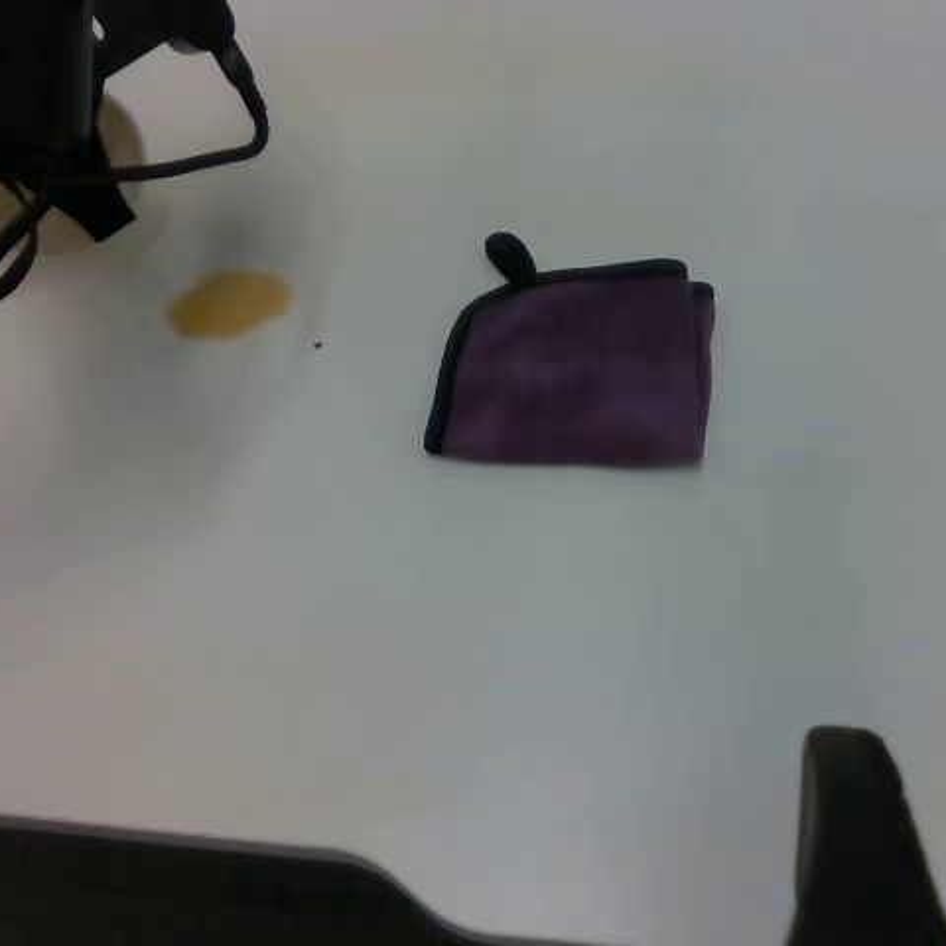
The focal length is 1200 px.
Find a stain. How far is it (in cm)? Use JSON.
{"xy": [231, 304], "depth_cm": 60.9}
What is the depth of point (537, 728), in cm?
49.2
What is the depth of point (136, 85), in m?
0.695
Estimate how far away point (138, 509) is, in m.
0.545
